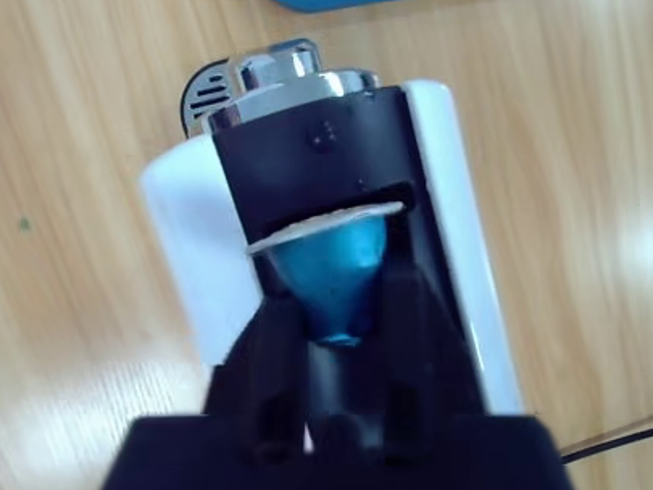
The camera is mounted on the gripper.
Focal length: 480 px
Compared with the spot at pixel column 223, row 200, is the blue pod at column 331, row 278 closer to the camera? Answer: yes
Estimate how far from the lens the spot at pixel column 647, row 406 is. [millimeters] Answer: 385
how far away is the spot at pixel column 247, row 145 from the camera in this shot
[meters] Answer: 0.119
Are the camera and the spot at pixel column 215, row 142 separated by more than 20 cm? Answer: no
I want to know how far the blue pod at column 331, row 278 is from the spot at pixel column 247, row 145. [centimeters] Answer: 4.1
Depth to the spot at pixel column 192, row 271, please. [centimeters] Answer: 12.9
